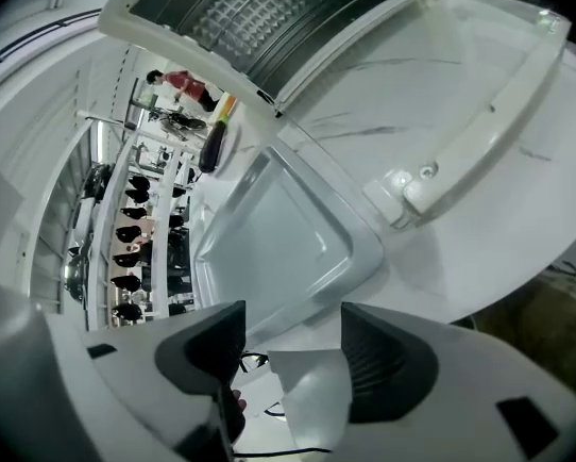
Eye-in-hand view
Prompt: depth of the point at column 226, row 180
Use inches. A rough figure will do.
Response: Approximately 13 in.

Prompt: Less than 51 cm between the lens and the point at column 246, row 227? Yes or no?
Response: Yes

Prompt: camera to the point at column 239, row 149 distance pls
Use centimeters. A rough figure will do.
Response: The depth is 30 cm.

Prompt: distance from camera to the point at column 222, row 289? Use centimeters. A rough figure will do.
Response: Maybe 27 cm.

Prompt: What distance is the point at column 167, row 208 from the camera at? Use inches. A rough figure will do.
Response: Around 42 in.

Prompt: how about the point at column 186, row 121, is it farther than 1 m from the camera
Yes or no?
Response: Yes

